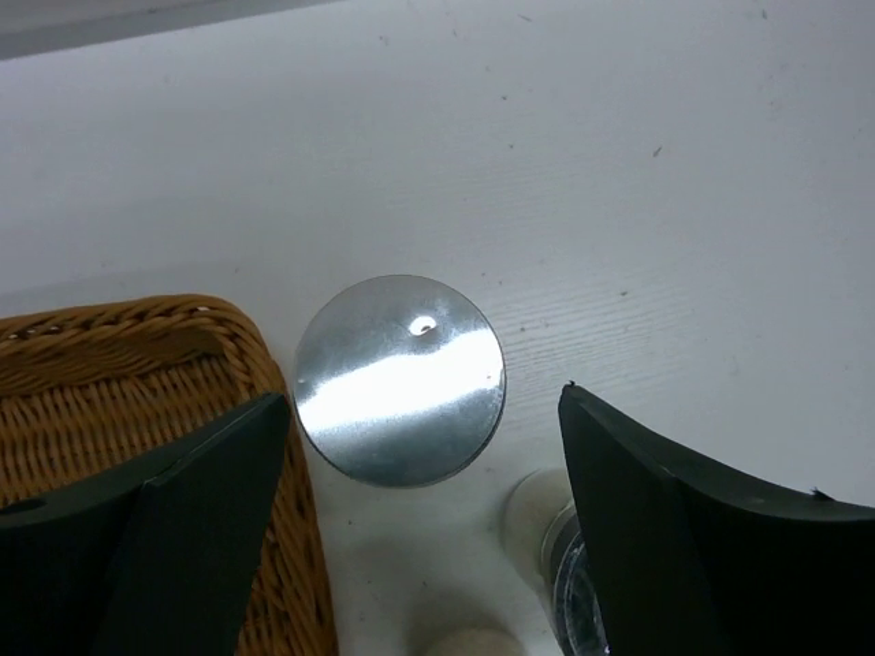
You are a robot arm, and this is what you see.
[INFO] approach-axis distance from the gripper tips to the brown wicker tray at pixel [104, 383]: 7.8 centimetres
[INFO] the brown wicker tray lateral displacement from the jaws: left 16.9 centimetres
